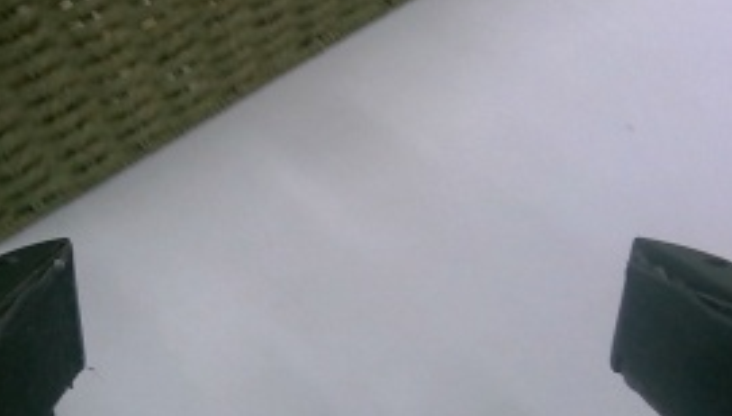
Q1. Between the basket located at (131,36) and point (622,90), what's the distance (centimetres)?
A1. It comes to 22.6 cm.

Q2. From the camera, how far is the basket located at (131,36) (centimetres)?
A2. I'd estimate 22.4 cm.

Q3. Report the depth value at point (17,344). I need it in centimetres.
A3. The camera is 6.8 cm from point (17,344).

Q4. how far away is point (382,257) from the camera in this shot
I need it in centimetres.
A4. 24.0 cm or so.

